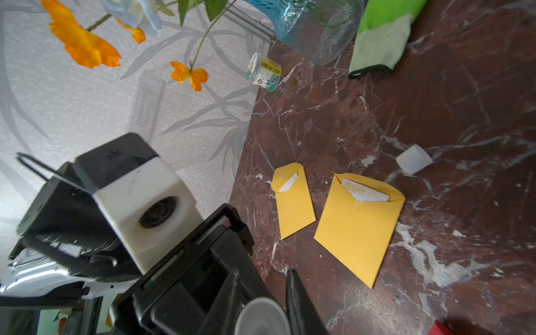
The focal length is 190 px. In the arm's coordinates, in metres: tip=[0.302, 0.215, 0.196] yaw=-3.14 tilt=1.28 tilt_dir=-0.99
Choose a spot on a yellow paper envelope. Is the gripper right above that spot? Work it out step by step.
Yellow paper envelope: pixel (356, 225)
Where the gripper would land: (441, 275)
Gap right in the picture ≈ -0.075 m
Gap up in the picture ≈ 0.056 m
Picture right, in the arm's axes = (cos(yaw), sin(yaw)) = (cos(-3.14), sin(-3.14)) = (-1.000, -0.002)
Picture up, in the arm's axes = (-sin(yaw), cos(yaw)) = (0.002, -1.000)
Move = gap right * picture right + gap up * picture up = -0.075 * (-1.000, -0.002) + 0.056 * (0.002, -1.000) = (0.075, -0.056) m
Target = tip + move = (0.302, 0.215) + (0.075, -0.056) = (0.377, 0.159) m
Length of the move = sqrt(0.075^2 + (-0.056)^2) = 0.094 m
Lined up (within 0.02 m)? 0.094 >= 0.02, so no
